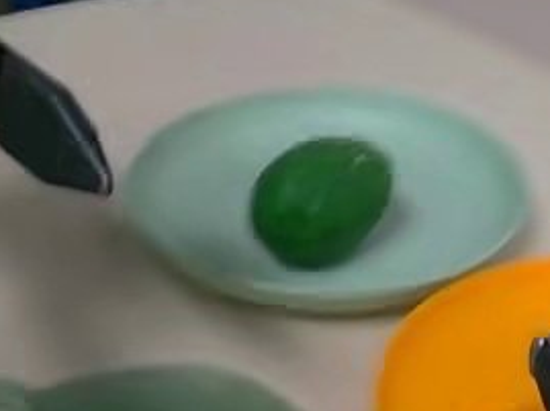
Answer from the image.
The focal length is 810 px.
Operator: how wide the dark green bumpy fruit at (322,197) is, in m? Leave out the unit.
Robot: 0.065
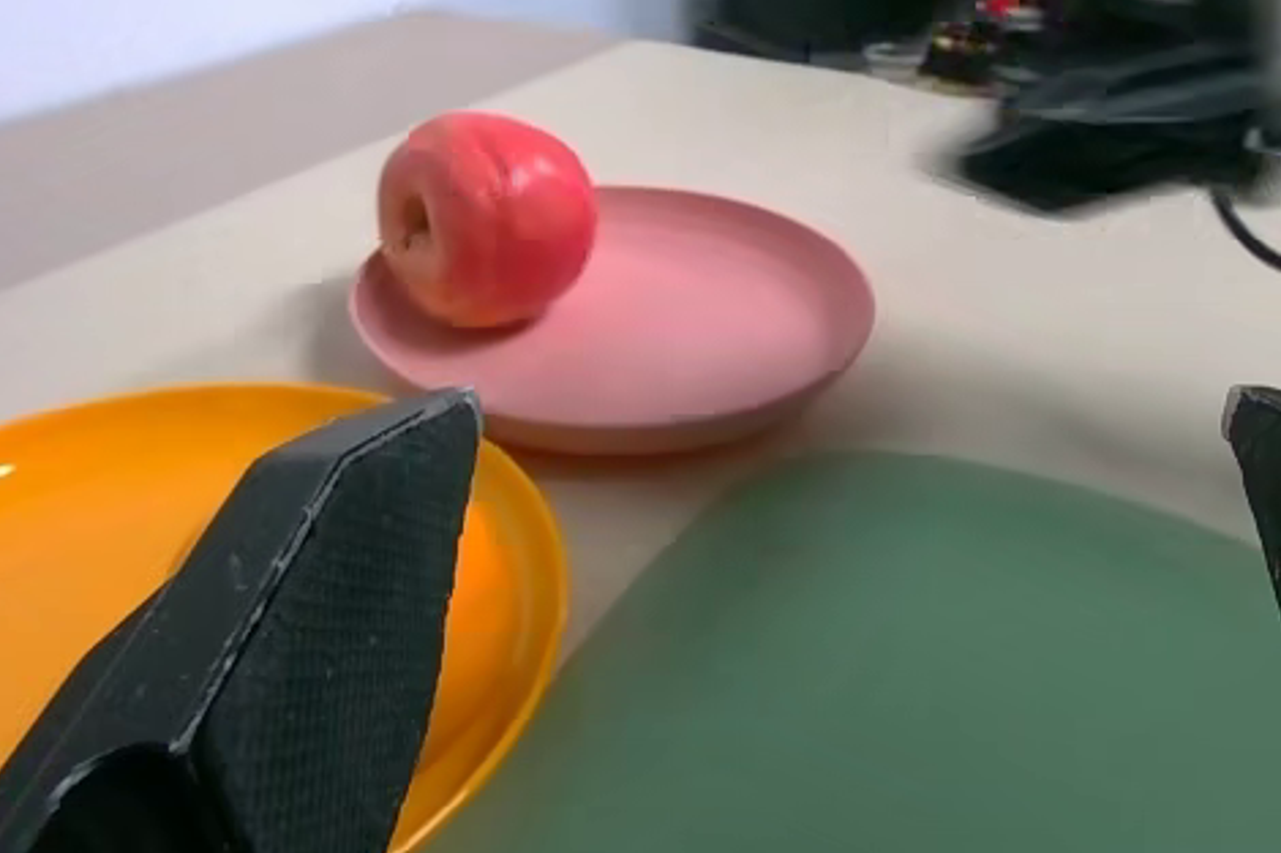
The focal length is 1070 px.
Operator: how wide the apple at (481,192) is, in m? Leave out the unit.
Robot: 0.075
